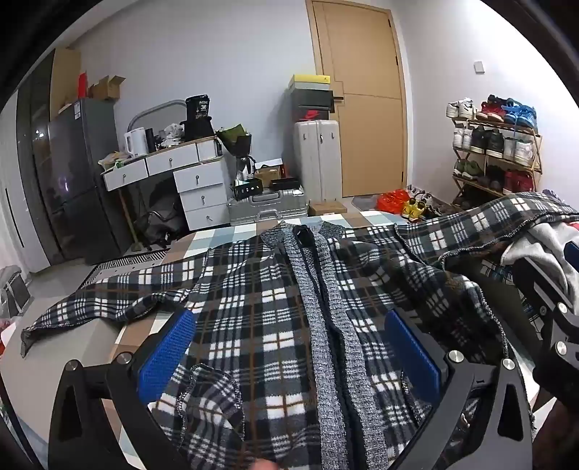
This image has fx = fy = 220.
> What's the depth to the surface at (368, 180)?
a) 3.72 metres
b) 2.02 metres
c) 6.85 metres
b)
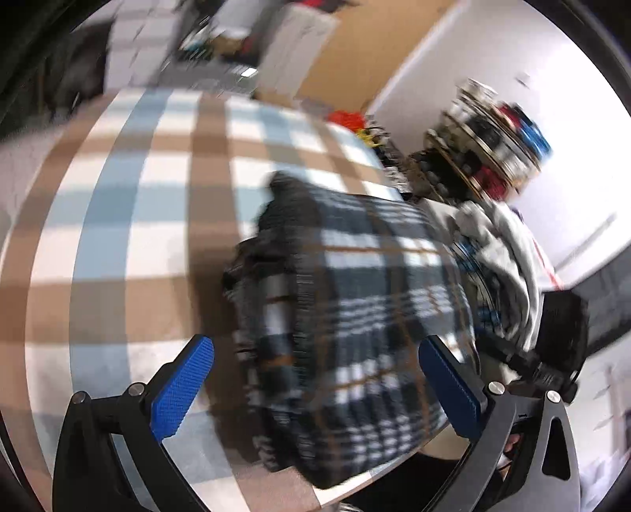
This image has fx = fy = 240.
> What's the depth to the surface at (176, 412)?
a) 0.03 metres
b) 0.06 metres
b)
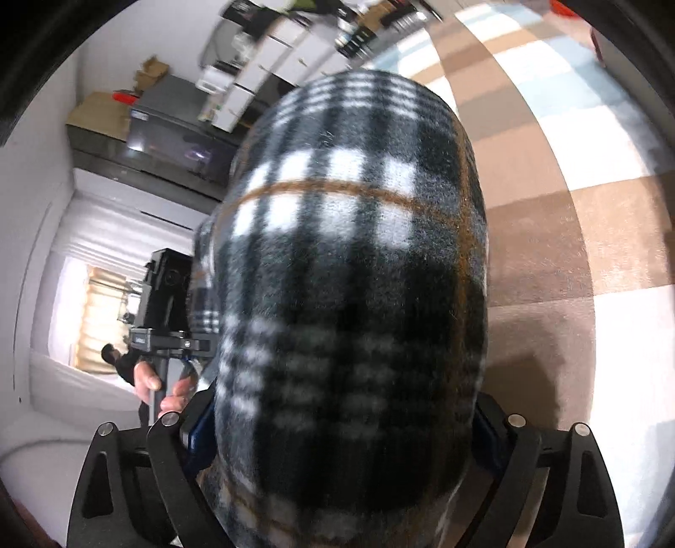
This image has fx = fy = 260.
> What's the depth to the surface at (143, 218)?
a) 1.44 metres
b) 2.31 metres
b)
